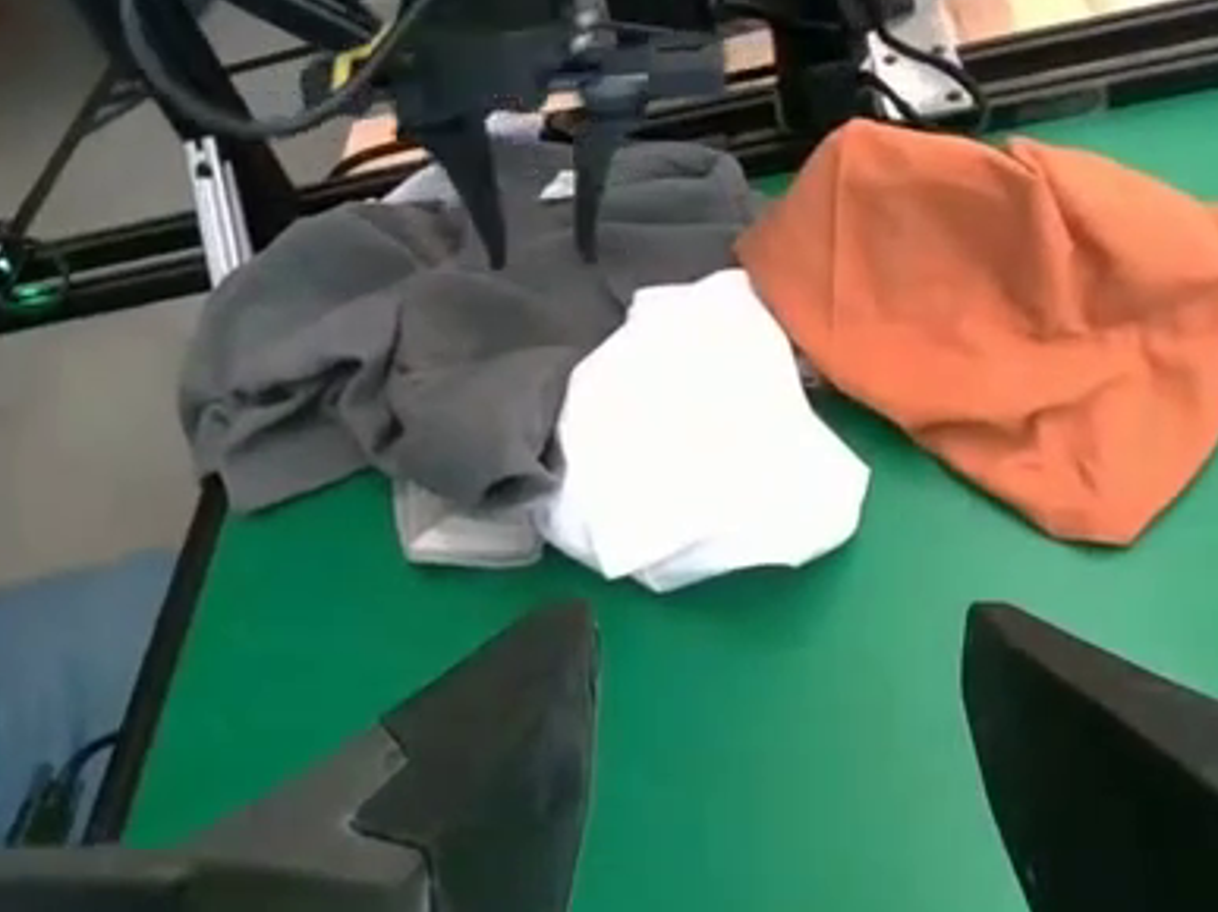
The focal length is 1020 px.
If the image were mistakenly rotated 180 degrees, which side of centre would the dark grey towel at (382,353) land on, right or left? Right.
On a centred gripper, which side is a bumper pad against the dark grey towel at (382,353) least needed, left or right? Right.
